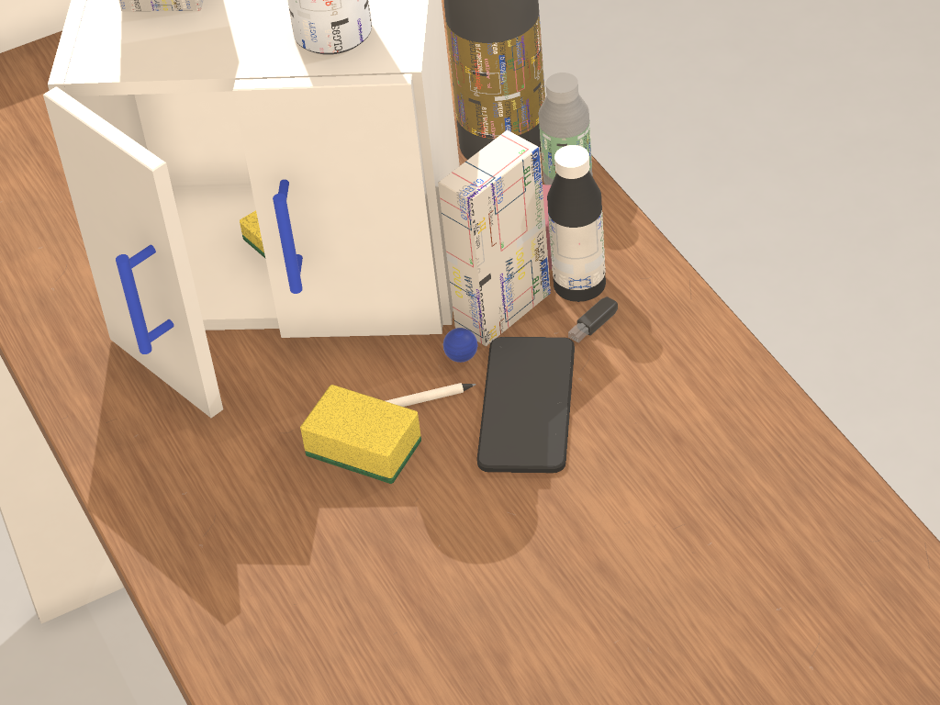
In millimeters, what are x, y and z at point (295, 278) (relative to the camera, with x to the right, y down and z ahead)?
(-151, -64, 1939)

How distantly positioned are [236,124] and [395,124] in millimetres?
316

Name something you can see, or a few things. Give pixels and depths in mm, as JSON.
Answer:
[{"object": "box", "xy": [496, 236], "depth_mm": 1946}, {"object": "plug", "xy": [593, 318], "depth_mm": 2014}]

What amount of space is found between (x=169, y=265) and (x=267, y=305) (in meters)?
0.214

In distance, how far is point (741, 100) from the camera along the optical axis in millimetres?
3601

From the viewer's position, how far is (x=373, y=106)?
184.2 cm

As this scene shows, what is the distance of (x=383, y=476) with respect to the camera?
191.0 centimetres

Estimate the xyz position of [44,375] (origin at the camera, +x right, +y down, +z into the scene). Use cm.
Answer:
(-38.5, 2.1, 203.6)

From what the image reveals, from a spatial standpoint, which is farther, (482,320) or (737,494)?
(482,320)

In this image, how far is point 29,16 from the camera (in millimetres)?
2369

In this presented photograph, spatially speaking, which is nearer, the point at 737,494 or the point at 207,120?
the point at 737,494

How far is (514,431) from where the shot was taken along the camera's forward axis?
193.1 centimetres

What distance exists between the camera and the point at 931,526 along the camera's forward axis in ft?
9.716

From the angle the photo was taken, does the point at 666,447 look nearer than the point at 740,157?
Yes

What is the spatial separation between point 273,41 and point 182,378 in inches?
12.31

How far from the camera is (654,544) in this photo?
72.55 inches

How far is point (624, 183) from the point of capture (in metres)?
3.484

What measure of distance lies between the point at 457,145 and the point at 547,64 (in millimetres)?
1520
